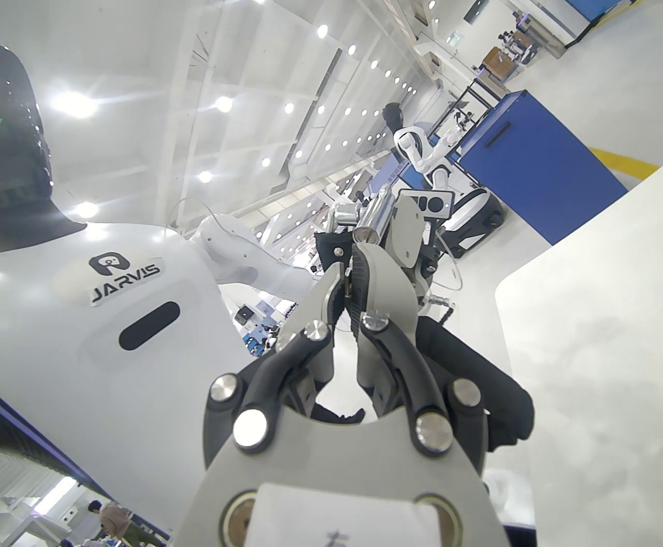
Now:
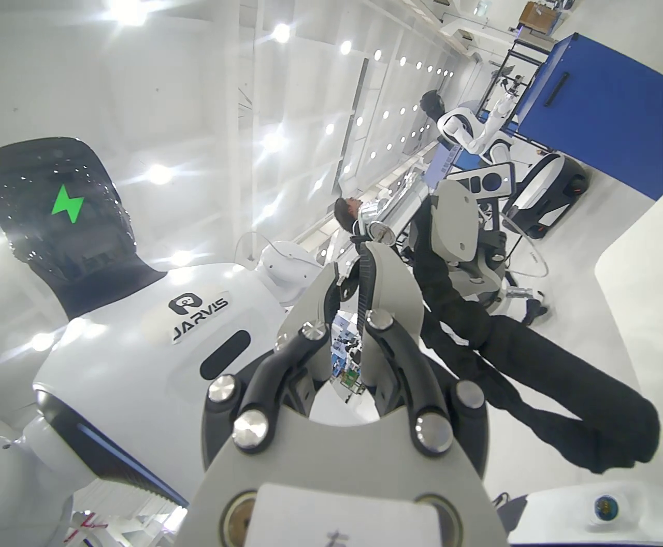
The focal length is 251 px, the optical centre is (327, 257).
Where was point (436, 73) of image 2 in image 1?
[402, 87]
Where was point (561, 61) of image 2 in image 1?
[507, 111]
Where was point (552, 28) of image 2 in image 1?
[507, 77]
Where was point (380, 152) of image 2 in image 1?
[336, 146]
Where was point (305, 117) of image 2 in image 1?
[267, 88]
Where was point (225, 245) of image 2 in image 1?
[149, 205]
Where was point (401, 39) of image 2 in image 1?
[376, 42]
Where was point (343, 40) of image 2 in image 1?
[321, 23]
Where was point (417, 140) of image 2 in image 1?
[372, 145]
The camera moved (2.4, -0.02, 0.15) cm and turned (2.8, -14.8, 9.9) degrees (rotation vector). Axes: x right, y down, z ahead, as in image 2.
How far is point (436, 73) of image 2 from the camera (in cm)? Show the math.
Match in image 1: (402, 87)
Lens distortion: small
Corrected for the turn = (402, 87) rotated by (-2.8, 14.8, -9.9) degrees = (442, 72)
Parallax in x = 442 − 436 = 6 px, too small to triangulate
Depth ≈ 629.4 cm
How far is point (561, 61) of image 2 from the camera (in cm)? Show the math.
Match in image 1: (507, 111)
Lens distortion: too large to triangulate
Depth ≈ 89.4 cm
